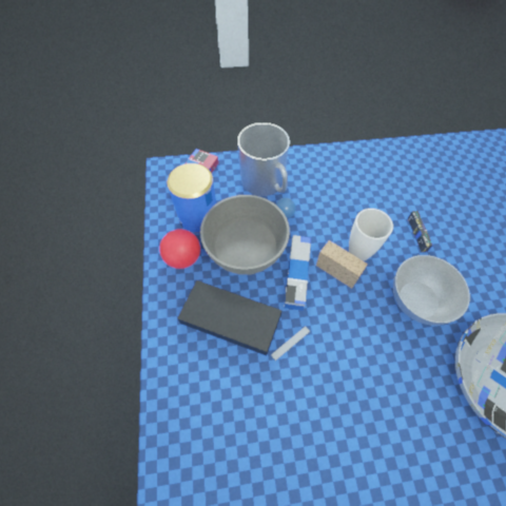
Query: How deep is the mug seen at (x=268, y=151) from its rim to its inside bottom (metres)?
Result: ~0.099 m.
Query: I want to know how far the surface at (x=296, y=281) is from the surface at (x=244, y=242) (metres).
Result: ~0.127 m.
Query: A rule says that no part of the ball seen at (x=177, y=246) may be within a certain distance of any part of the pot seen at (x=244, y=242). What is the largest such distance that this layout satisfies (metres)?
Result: ~0.009 m.
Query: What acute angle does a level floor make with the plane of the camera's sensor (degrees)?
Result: ~30 degrees.
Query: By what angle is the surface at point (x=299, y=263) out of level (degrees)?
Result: ~0 degrees.
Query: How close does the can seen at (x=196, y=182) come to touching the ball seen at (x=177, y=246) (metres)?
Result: ~0.021 m.
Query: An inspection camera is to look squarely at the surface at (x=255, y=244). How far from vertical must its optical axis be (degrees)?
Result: ~0 degrees.
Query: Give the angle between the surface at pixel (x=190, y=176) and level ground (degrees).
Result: ~0 degrees.
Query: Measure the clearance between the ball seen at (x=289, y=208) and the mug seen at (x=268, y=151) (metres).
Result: ~0.011 m.
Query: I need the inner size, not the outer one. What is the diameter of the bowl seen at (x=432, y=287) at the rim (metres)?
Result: ~0.112 m.
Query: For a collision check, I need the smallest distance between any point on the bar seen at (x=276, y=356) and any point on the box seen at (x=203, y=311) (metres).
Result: ~0.006 m.
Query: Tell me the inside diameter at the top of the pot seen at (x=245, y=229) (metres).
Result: ~0.141 m.
